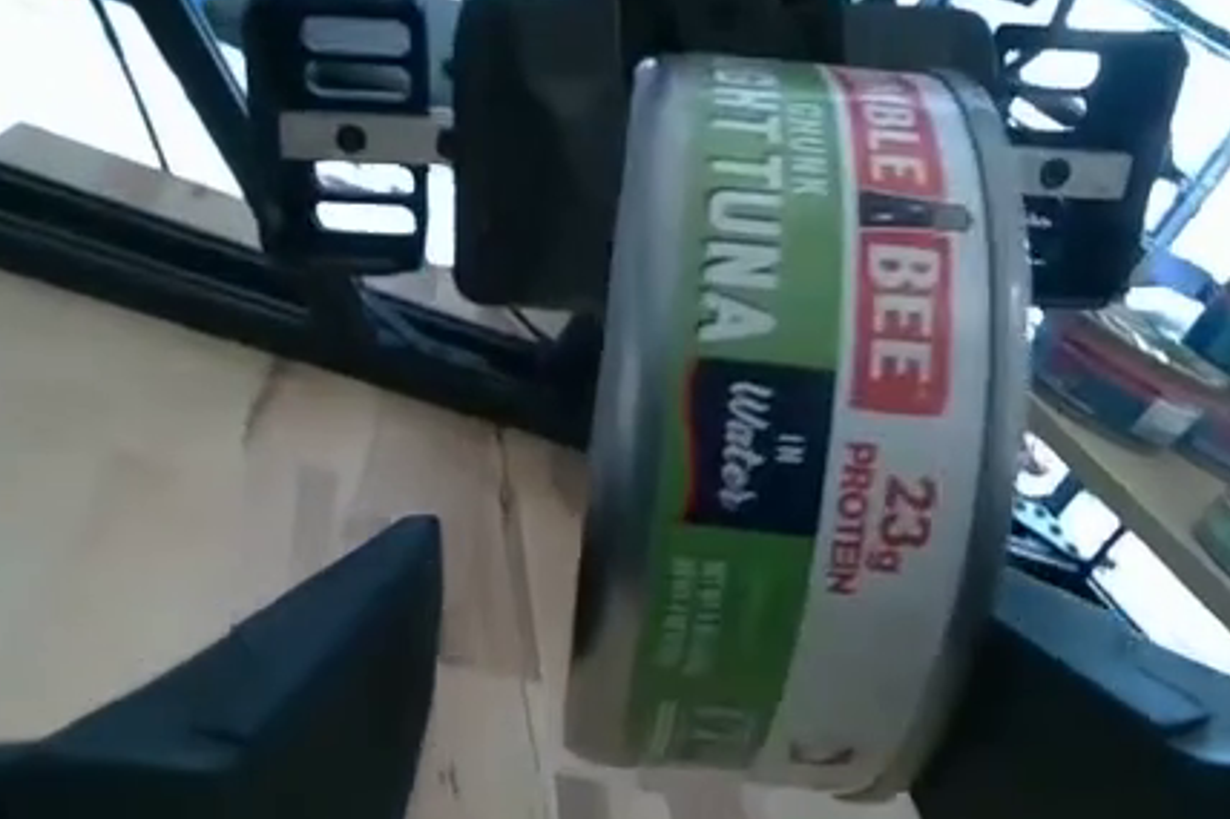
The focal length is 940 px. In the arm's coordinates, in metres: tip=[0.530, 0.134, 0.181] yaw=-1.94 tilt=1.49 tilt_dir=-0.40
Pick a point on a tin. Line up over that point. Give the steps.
Tin: at (800, 420)
Spot straight below the gripper: (662, 550)
Offset right in the picture ≈ -0.005 m (measured parallel to the ground, though from here the point appears right of the landing spot)
Offset up in the picture ≈ -0.027 m (measured parallel to the ground, though from here the point appears above the landing spot)
Picture right, in the arm's axes = (cos(yaw), sin(yaw)) = (cos(-1.94), sin(-1.94)) = (-0.361, -0.933)
Picture up, in the arm's axes = (-sin(yaw), cos(yaw)) = (0.933, -0.361)
Move = offset right * picture right + offset up * picture up = -0.005 * (-0.361, -0.933) + (-0.027) * (0.933, -0.361) = (-0.023, 0.014) m
New position = tip + move = (0.530, 0.134) + (-0.023, 0.014) = (0.507, 0.148) m
Length of the move = sqrt((-0.023)^2 + 0.014^2) = 0.027 m
Lined up already (within 0.02 m)? 0.027 >= 0.02, so no
